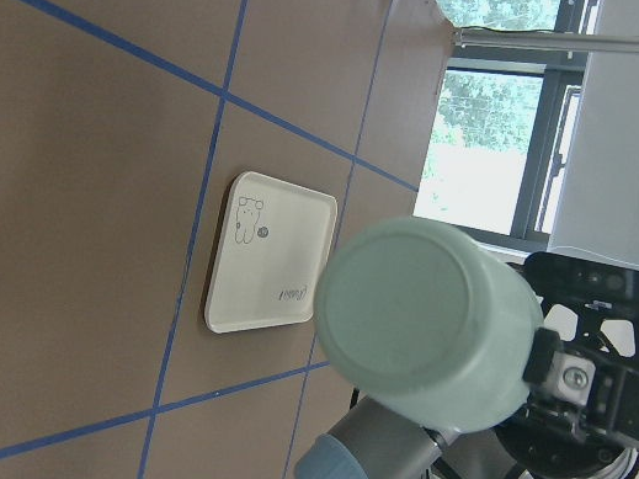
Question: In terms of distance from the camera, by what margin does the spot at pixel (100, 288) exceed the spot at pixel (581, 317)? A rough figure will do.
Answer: About 9in

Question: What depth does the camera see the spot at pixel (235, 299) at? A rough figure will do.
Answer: About 32in

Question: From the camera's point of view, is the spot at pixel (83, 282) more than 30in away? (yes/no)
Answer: No

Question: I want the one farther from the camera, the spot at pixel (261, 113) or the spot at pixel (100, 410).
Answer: The spot at pixel (261, 113)

